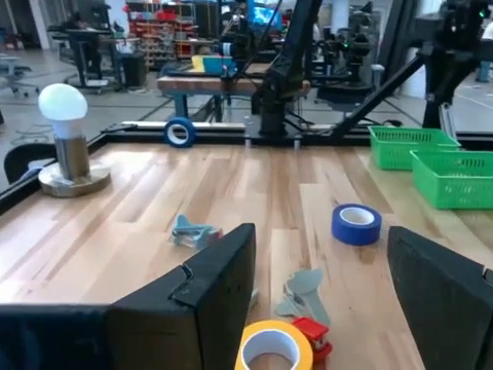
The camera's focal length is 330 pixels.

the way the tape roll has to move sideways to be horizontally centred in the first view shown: left.
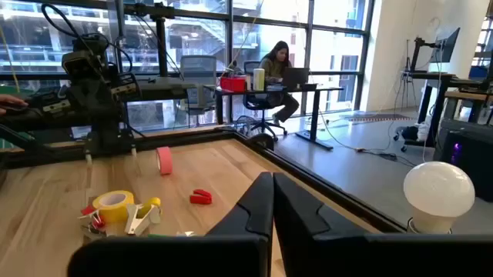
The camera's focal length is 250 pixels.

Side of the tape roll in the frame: left.
